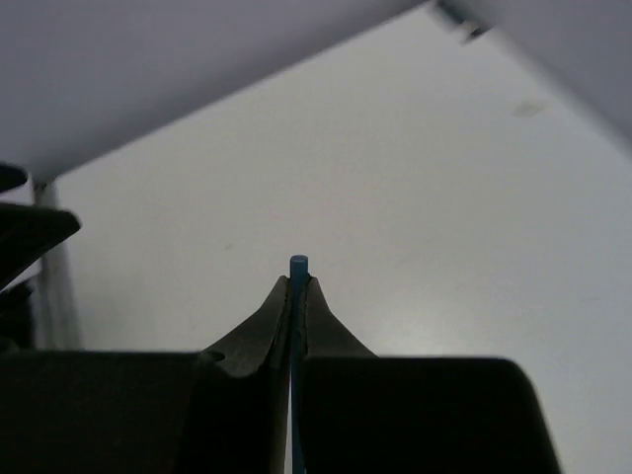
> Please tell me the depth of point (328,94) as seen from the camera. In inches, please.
21
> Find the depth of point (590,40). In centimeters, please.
48
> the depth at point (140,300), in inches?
18
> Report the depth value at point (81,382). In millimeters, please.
32
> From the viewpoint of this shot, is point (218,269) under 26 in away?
Yes.
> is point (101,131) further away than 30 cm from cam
Yes.
